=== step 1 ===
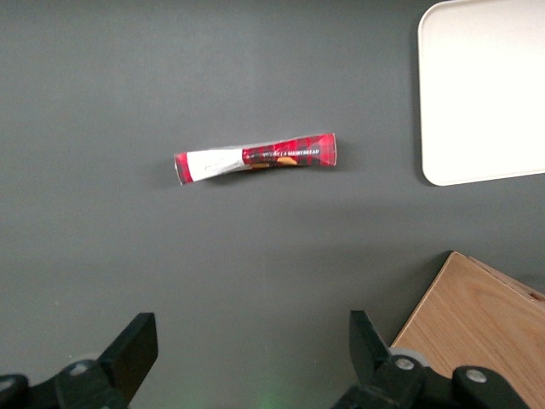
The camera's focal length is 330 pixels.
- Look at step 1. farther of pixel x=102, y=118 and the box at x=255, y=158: pixel x=102, y=118
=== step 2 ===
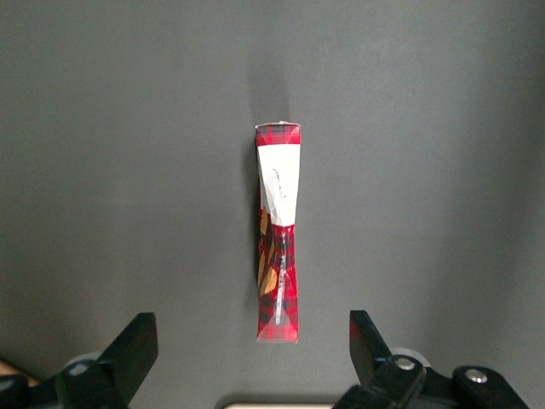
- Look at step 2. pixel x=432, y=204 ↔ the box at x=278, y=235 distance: 217 millimetres
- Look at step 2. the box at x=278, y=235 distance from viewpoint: 304 millimetres
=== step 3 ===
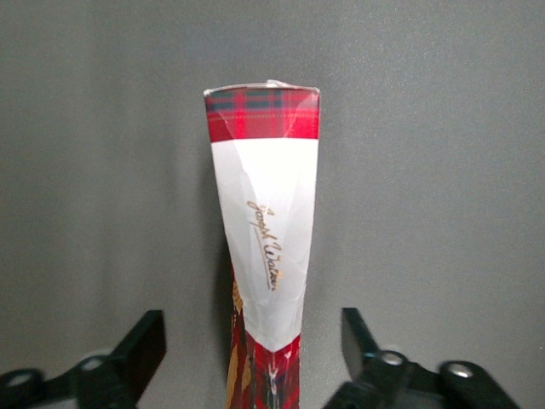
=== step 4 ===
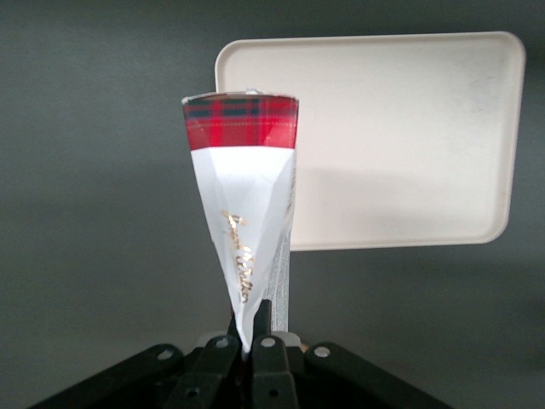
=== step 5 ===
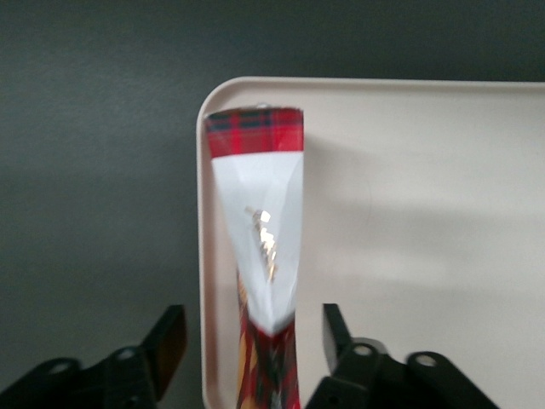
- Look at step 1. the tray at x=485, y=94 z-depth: 497 millimetres
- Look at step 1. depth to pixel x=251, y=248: 566 millimetres
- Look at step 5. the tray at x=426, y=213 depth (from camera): 241 millimetres
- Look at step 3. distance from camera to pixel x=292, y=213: 113 millimetres
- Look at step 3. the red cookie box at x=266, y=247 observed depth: 112 millimetres
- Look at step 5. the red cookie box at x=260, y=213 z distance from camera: 131 millimetres
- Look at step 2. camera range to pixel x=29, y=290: 426 millimetres
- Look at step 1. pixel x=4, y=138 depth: 527 millimetres
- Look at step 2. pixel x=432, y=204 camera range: 405 millimetres
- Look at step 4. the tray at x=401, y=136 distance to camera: 424 millimetres
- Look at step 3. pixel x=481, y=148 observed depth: 214 millimetres
